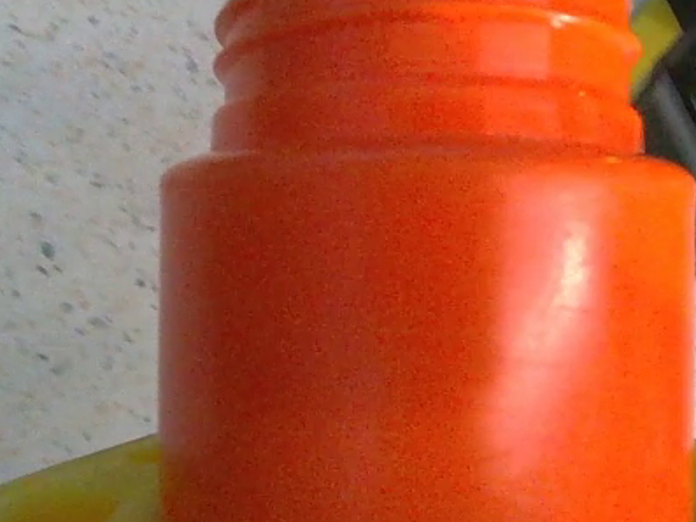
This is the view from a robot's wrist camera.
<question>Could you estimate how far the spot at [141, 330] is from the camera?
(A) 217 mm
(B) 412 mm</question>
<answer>A</answer>
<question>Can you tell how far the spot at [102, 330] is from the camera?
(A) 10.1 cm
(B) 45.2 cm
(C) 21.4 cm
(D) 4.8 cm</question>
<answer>C</answer>
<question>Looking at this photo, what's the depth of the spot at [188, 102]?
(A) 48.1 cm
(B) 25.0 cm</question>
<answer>B</answer>
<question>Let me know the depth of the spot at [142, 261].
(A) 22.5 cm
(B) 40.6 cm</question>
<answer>A</answer>
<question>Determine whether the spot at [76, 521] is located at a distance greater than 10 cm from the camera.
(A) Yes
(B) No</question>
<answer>B</answer>
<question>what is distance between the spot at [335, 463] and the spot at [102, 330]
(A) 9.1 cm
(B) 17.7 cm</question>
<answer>B</answer>
